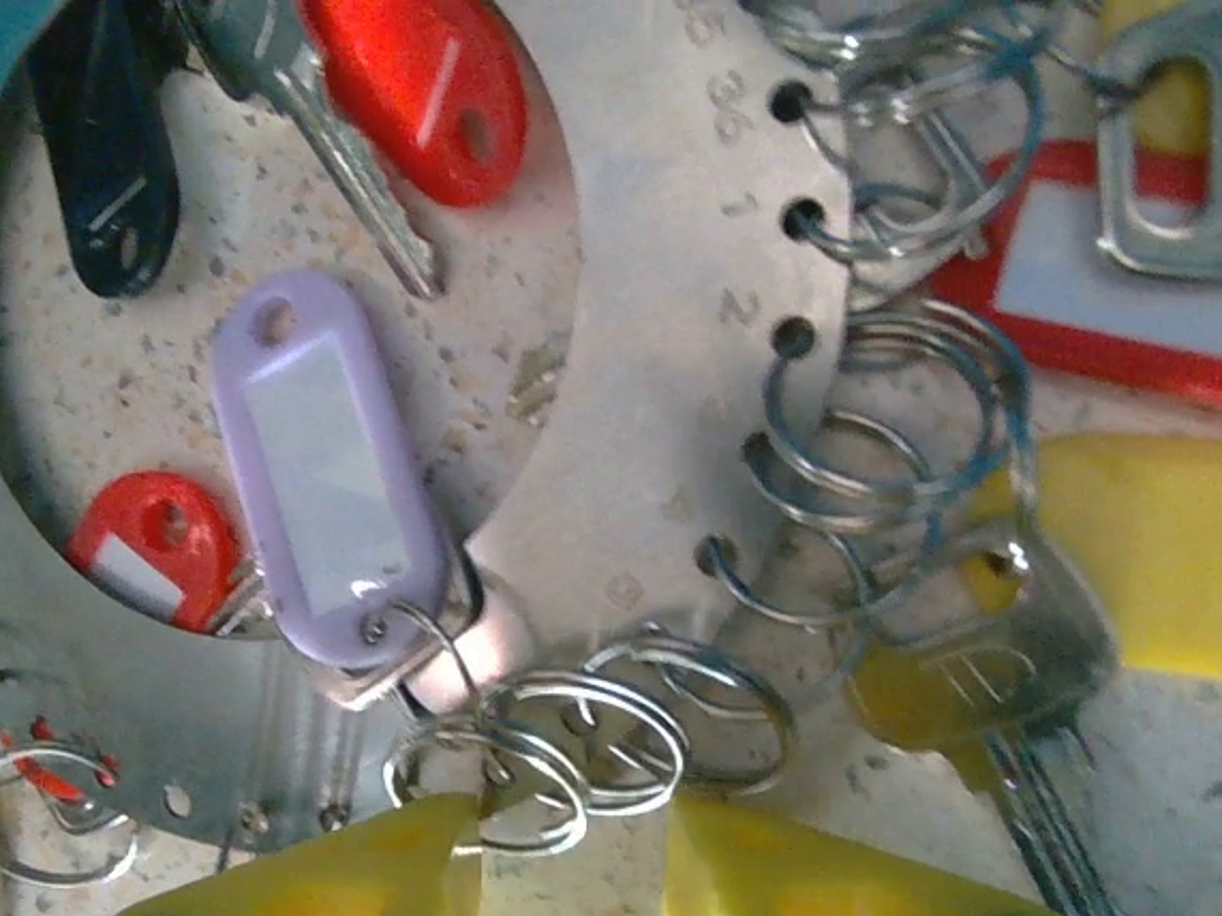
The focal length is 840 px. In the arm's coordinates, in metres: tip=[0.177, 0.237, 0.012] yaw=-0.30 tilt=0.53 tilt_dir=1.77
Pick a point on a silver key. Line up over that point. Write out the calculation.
Silver key: at (253, 43)
Going straight down, the gripper lands at: (578, 825)
Error right in the image ≈ -0.038 m
Error up in the image ≈ 0.094 m
Image right, in the arm's axes = (cos(yaw), sin(yaw)) = (cos(-0.30), sin(-0.30)) = (0.955, -0.296)
Image up, in the arm's axes = (-sin(yaw), cos(yaw)) = (0.296, 0.955)
Move = error right × image right + error up × image up = -0.038 × (0.955, -0.296) + 0.094 × (0.296, 0.955) = (-0.008, 0.101) m
Target = tip + move = (0.177, 0.237) + (-0.008, 0.101) = (0.169, 0.338) m
Length of the move = √((-0.008)² + 0.101²) = 0.101 m
Lined up to begin with (within 0.02 m)? 0.101 ≥ 0.02, so no
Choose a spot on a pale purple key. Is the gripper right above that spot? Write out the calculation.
Pale purple key: at (345, 525)
Going straight down, the gripper lands at: (578, 825)
Error right in the image ≈ -0.025 m
Error up in the image ≈ 0.035 m
Image right, in the arm's axes = (cos(yaw), sin(yaw)) = (cos(-0.30), sin(-0.30)) = (0.955, -0.296)
Image up, in the arm's axes = (-sin(yaw), cos(yaw)) = (0.296, 0.955)
Move = error right × image right + error up × image up = -0.025 × (0.955, -0.296) + 0.035 × (0.296, 0.955) = (-0.014, 0.041) m
Target = tip + move = (0.177, 0.237) + (-0.014, 0.041) = (0.163, 0.278) m
Length of the move = √((-0.014)² + 0.041²) = 0.043 m
Lined up (within 0.02 m)? 0.043 ≥ 0.02, so no
